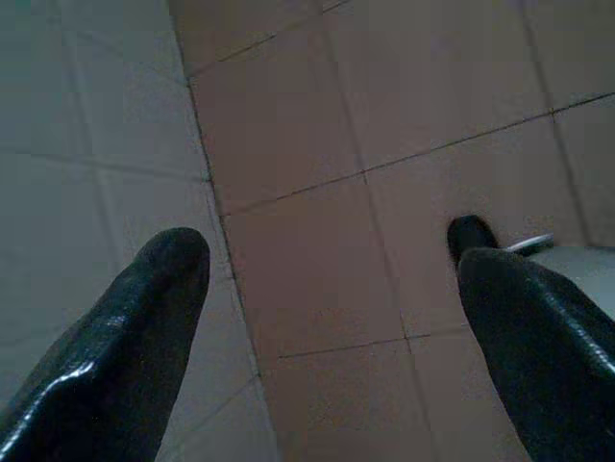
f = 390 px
Measured from the camera, point (352, 19) is 66.4 cm away.
A straight line from point (352, 19) to point (396, 384) would be 63.2 cm long.
The direct distance between point (459, 191) and point (528, 355) works out to 59.0 cm.
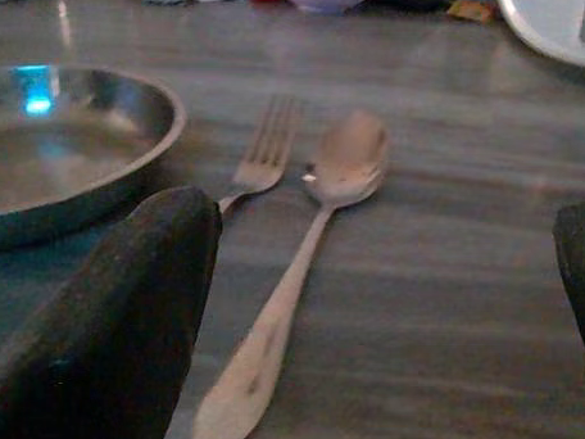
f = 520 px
Measured from the camera, point (5, 114) is 28.4 cm away.
A straight line from point (144, 89) to point (189, 217) would be 20.7 cm long.
The direct distance between point (5, 114) and point (518, 126) works out to 30.0 cm.
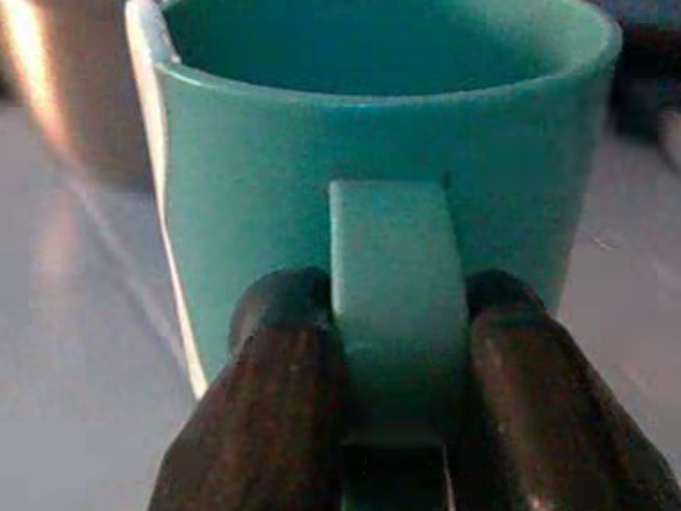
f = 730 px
Measured from the camera, point (508, 447) is 6.5 cm away.
A straight line from point (662, 326) to point (424, 254) would be 23.0 cm long.
The direct distance between point (319, 58) and point (358, 45) works out to 0.9 cm.
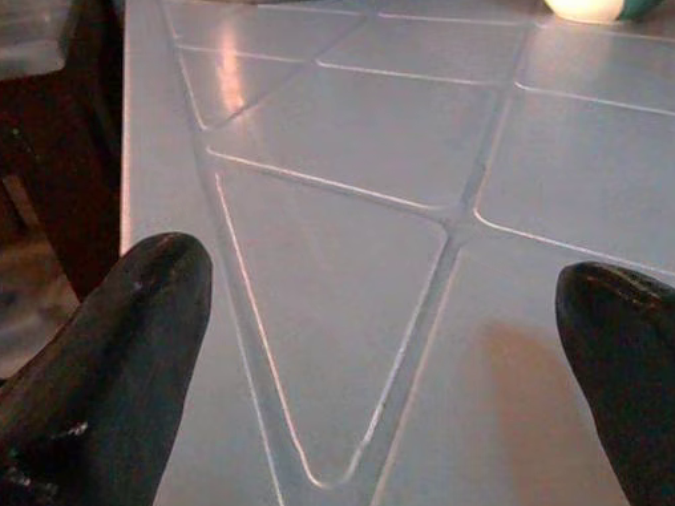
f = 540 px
Measured from the camera, point (634, 432) is 7.6 cm away.
A straight line from point (435, 379) to point (457, 9) would be 31.1 cm long.
The direct distance between point (355, 417) and point (165, 284) works out to 5.1 cm.
